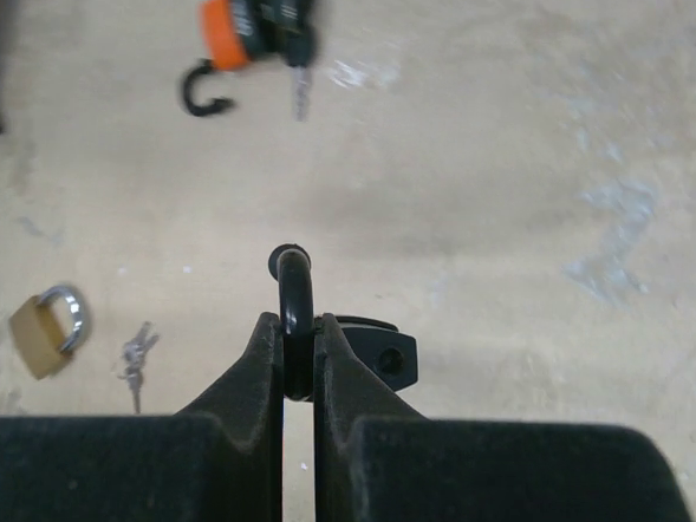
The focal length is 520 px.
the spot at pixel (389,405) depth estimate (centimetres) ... 8.3
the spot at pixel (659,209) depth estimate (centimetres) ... 24.7
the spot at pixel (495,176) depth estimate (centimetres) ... 27.4
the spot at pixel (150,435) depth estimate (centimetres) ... 3.3
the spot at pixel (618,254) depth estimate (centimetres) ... 25.6
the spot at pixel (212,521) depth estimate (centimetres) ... 3.7
